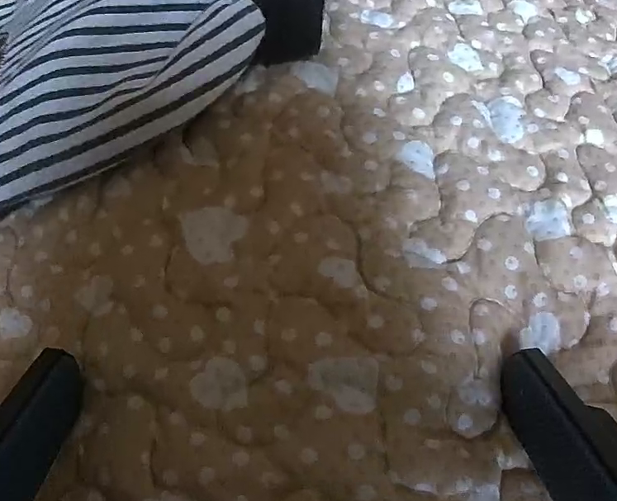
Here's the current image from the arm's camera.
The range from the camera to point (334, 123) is 141 mm.
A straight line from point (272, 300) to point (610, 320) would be 80 mm long.
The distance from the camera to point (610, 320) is 105 mm.
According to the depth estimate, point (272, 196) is 128 mm from the camera.
